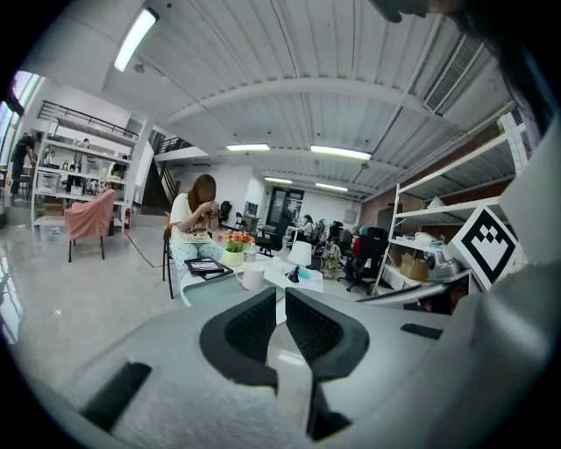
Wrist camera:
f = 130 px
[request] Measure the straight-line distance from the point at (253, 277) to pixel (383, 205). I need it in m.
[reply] about 4.67 meters
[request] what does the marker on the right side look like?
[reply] it's a black and white square pattern on a white panel, turned so it looks like a diamond.
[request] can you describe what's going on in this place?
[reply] it's a big indoor workspace with a white ceiling, long lights and shelves on both sides. a person with long hair sits at a table with flowers and a lamp on it, holding their hands up near their face. there are office chairs and more desks further back.
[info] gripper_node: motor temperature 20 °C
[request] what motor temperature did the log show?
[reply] 20 °c
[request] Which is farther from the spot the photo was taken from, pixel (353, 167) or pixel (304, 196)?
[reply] pixel (304, 196)
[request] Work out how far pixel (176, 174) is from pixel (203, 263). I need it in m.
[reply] about 7.41 meters
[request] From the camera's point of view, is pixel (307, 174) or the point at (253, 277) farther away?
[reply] pixel (307, 174)
